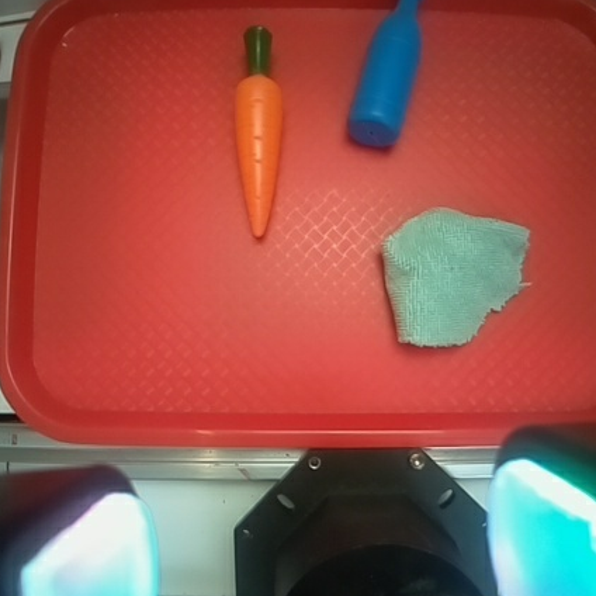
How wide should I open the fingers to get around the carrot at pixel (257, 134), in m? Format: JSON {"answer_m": 0.029}
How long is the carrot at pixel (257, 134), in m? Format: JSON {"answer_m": 0.138}
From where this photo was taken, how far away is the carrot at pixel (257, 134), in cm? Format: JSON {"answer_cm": 28.4}
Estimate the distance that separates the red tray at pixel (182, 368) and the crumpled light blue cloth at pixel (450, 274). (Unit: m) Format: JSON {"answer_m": 0.181}
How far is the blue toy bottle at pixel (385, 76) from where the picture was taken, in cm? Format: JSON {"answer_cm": 27.6}
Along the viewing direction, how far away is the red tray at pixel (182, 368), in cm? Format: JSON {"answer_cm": 29.4}
